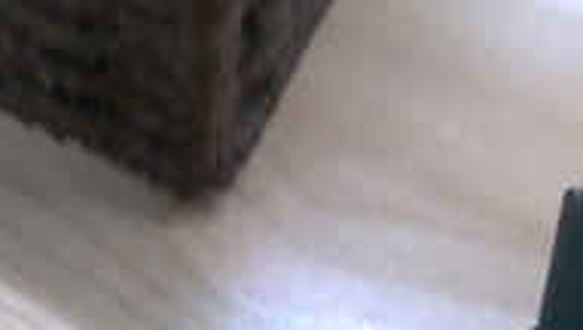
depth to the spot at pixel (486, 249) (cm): 15.0
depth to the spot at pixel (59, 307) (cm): 13.2
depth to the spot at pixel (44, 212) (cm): 14.1
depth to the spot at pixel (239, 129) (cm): 13.5
